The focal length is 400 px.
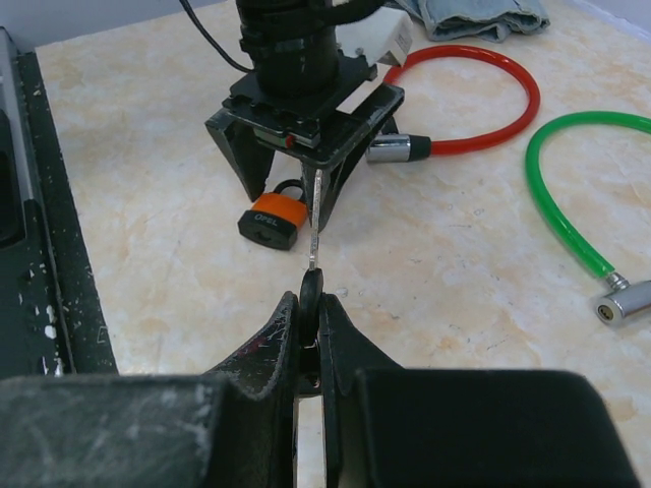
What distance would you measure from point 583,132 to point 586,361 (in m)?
0.260

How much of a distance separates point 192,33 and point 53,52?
0.178 meters

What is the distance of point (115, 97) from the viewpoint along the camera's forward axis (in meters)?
0.453

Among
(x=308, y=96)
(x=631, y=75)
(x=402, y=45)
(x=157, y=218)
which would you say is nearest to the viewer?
(x=308, y=96)

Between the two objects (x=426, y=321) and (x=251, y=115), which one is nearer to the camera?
(x=251, y=115)

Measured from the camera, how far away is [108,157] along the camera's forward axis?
0.394 m

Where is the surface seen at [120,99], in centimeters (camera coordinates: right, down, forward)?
(-23.3, -16.9, 45.0)

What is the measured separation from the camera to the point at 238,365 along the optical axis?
0.268ft

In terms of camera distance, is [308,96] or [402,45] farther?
[402,45]

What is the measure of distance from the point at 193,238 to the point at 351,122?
164 mm

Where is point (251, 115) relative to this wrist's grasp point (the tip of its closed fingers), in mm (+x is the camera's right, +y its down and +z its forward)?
(-44, -106, 110)

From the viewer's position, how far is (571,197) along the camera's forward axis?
1.179 feet

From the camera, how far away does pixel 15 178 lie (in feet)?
1.214

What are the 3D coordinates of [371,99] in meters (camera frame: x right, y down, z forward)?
(0.033, -0.106, 0.285)

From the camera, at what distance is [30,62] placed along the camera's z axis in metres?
0.504

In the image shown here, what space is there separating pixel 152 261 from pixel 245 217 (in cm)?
8.5

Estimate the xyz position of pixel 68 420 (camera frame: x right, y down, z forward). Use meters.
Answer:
(-0.020, 0.014, 0.031)

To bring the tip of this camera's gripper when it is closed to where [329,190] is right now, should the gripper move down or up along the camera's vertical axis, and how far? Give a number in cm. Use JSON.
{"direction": "up", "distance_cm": 6.1}

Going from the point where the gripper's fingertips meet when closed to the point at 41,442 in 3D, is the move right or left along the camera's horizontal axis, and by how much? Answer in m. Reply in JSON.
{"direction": "left", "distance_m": 0.018}

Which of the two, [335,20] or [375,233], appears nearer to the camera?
[335,20]

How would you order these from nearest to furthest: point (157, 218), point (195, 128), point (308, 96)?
point (308, 96), point (157, 218), point (195, 128)

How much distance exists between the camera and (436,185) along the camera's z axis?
0.368 meters

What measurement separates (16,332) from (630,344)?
43.7cm

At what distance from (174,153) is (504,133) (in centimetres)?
33.0

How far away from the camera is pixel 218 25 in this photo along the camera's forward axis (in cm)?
54.9

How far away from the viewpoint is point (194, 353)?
27.7 cm

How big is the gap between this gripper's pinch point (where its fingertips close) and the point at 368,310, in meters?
0.153
